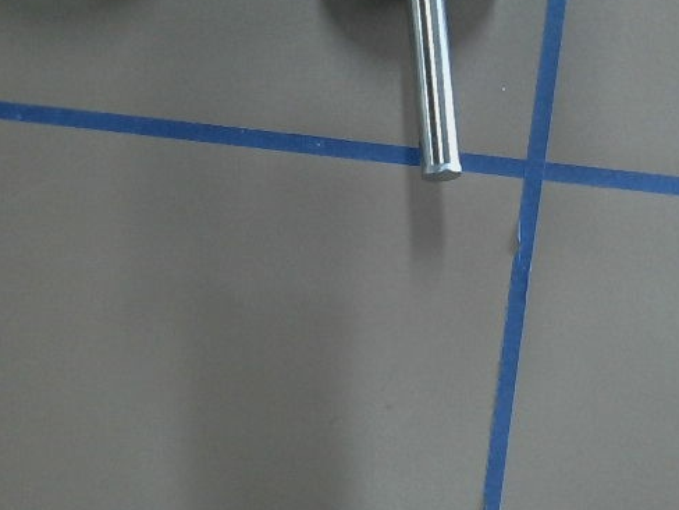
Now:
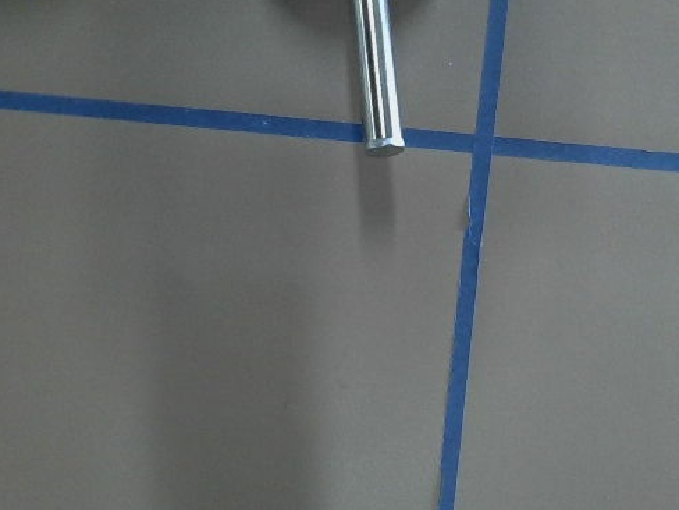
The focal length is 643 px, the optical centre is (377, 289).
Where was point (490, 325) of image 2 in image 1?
[537, 350]
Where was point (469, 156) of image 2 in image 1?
[521, 181]
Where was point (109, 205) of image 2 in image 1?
[163, 222]
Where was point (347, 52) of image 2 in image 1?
[401, 76]
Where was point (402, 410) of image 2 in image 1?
[447, 432]
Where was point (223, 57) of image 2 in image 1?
[279, 80]
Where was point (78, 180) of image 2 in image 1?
[135, 197]
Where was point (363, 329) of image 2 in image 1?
[410, 350]
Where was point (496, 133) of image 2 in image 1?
[547, 158]
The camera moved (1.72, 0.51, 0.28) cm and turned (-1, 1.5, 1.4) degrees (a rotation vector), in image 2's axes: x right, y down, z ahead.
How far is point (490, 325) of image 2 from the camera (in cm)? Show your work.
Same point in image 1: (537, 350)
Lens distortion: small
With the camera's turn undone = (537, 350) rotated by (1, -1.5, -1.4) degrees = (520, 335)
Disparity in x = 520 - 490 = 30 px
Pixels from centre = 520 - 377 = 143 px
Depth = (focal length · move right - pixels from centre · move ahead) / disparity = (643 · 1.72 - 143 · 0.28) / 30 = (1105.96 - 40.04) / 30 = 1065.92 / 30 = 35.5 cm
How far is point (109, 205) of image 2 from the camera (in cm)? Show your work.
Same point in image 1: (163, 222)
Lens distortion: small
With the camera's turn undone = (163, 222) rotated by (1, -1.5, -1.4) degrees = (142, 215)
Disparity in x = 142 - 109 = 33 px
Pixels from centre = 142 - 377 = -235 px
Depth = (focal length · move right - pixels from centre · move ahead) / disparity = (643 · 1.72 - (-235) · 0.28) / 33 = (1105.96 - (-65.8)) / 33 = 1171.76 / 33 = 35.5 cm
